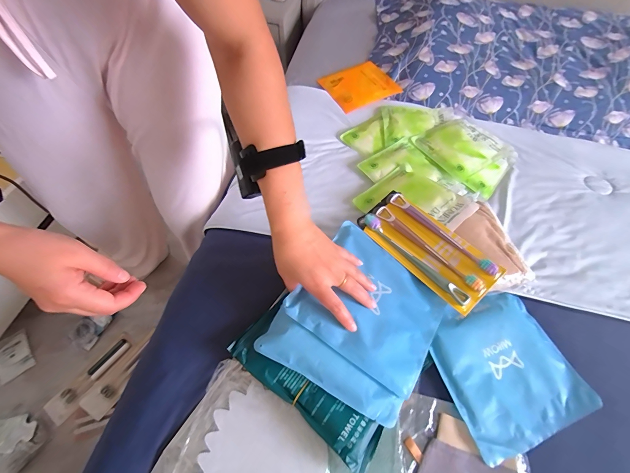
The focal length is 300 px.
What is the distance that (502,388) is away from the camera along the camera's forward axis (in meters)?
0.38

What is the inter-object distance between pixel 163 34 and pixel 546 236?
24.35 inches

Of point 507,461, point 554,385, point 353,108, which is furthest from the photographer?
point 353,108

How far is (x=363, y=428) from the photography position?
0.33 m

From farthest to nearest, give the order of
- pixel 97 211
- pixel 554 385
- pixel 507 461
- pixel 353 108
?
pixel 353 108 > pixel 97 211 > pixel 554 385 > pixel 507 461

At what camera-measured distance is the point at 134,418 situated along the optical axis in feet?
1.20

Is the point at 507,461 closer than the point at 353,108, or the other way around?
the point at 507,461

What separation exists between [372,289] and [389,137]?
1.104 feet

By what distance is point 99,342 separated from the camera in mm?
810

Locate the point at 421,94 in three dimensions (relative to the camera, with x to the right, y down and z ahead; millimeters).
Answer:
(236, -314, 665)

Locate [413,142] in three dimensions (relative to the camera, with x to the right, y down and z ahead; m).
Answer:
(0.195, -0.186, 0.593)

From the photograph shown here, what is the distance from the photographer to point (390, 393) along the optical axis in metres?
0.34

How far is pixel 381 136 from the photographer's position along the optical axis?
0.61 metres

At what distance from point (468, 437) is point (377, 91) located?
0.63 meters

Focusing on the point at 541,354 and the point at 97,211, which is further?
the point at 97,211

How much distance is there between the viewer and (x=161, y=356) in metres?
0.41

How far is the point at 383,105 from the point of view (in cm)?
64.9

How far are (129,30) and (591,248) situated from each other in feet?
2.31

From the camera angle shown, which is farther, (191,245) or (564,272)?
(191,245)

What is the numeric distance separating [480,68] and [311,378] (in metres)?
0.72

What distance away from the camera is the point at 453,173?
0.55 meters

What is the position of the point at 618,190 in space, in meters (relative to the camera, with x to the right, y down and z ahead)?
(0.543, -0.082, 0.539)

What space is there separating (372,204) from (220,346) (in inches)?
12.70
